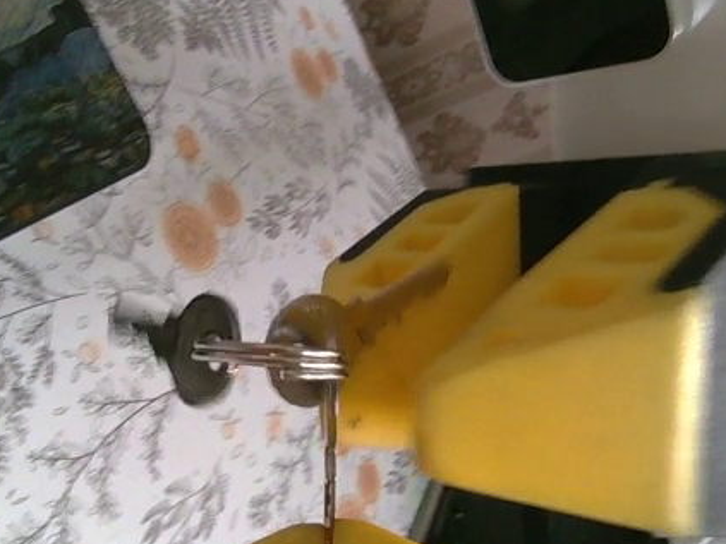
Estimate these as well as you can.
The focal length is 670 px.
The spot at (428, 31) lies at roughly 0.665 m from the camera.
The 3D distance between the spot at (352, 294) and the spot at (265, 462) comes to 0.255 m.
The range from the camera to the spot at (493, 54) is 0.158 m.
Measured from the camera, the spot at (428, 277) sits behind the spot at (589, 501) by 0.032 m.
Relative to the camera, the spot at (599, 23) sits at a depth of 0.142 m.
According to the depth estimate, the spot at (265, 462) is 0.351 m from the camera.
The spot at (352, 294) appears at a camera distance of 0.121 m.
